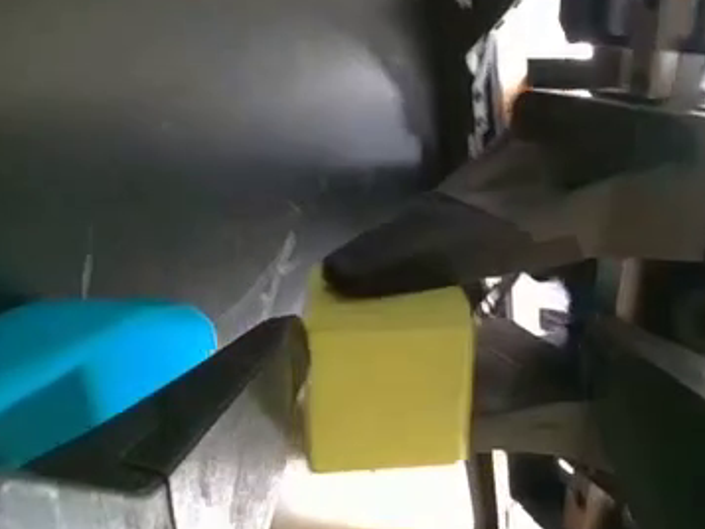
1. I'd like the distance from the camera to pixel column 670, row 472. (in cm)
7.8
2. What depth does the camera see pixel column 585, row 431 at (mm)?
143
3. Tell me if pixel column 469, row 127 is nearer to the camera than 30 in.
yes
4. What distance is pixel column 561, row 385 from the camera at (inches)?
5.6
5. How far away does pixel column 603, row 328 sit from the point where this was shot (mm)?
96
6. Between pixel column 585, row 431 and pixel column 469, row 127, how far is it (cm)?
35.2
